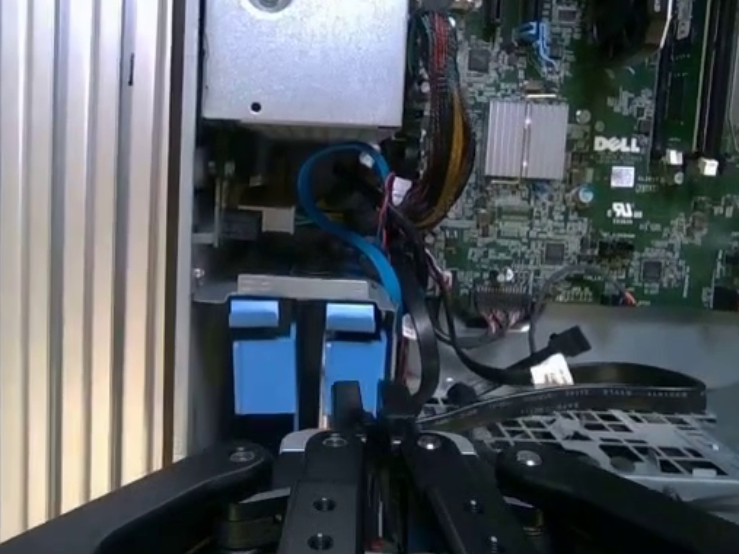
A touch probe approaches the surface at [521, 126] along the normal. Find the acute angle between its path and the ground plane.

Approximately 84 degrees.

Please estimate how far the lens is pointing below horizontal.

Approximately 78 degrees.

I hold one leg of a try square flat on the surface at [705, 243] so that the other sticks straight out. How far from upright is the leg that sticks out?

Approximately 2 degrees.

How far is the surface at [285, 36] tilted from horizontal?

Approximately 2 degrees.

